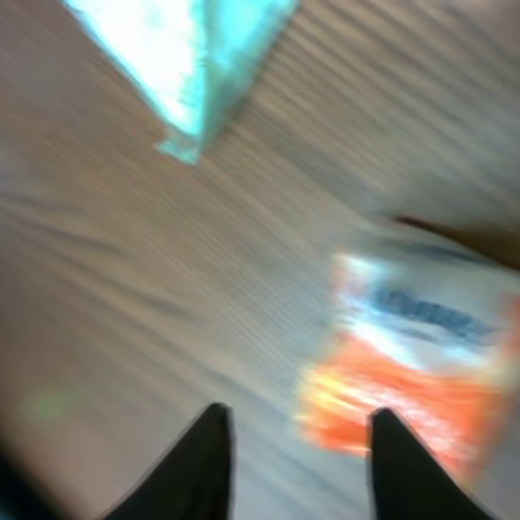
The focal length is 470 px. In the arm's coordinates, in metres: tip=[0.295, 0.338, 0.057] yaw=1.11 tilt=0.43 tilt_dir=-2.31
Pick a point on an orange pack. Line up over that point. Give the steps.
Orange pack: at (442, 317)
Spot straight below the gripper: (366, 349)
Error right in the picture ≈ 0.019 m
Error up in the picture ≈ 0.012 m
Picture right, in the arm's axes = (cos(yaw), sin(yaw)) = (cos(1.11), sin(1.11)) = (0.445, 0.896)
Picture up, in the arm's axes = (-sin(yaw), cos(yaw)) = (-0.896, 0.445)
Move = error right · picture right + error up · picture up = 0.019 · (0.445, 0.896) + 0.012 · (-0.896, 0.445) = (-0.002, 0.022) m
New position = tip + move = (0.295, 0.338) + (-0.002, 0.022) = (0.293, 0.360) m
Length of the move = √((-0.002)² + 0.022²) = 0.022 m
Lined up to begin with (within 0.02 m)? 0.022 ≥ 0.02, so no
